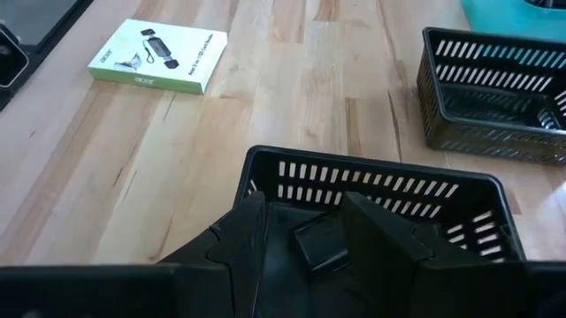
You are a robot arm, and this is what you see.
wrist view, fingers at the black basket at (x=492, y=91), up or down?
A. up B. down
A
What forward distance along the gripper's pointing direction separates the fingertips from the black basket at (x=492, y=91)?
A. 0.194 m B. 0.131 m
A
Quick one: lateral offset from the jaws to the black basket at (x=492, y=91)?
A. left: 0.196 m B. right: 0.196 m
B
